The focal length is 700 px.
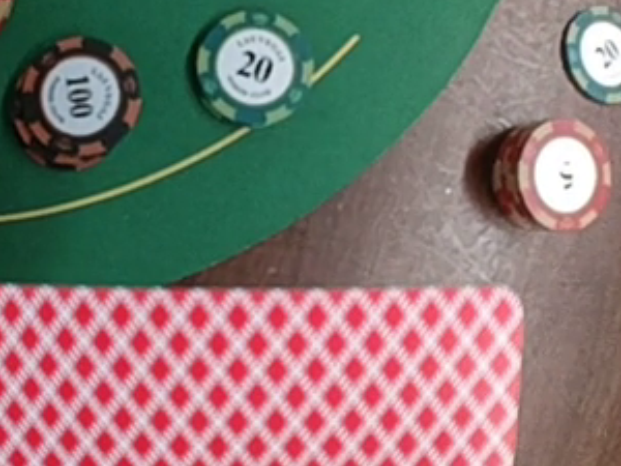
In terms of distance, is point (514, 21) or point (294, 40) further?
point (514, 21)

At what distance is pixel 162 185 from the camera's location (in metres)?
0.235

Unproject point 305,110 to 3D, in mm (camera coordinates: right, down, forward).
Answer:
(-2, -43, 242)

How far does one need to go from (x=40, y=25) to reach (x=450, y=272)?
0.174 m

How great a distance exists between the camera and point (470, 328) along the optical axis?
7.0 cm

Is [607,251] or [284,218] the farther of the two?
[607,251]

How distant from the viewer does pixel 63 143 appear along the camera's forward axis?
0.215m

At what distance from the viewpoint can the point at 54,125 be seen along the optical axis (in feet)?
0.703

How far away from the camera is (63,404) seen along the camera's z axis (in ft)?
0.216

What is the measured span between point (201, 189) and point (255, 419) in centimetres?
17.6

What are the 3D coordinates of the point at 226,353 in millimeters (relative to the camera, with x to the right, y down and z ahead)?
(-8, 12, 67)

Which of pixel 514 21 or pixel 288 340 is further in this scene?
pixel 514 21

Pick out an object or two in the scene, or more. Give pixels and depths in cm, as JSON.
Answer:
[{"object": "pink-backed card", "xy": [220, 464], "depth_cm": 6.7}]

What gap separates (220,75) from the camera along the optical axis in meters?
0.230

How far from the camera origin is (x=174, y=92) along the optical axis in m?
0.234

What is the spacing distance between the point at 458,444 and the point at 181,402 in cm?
2.9

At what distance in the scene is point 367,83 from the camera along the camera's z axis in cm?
24.5
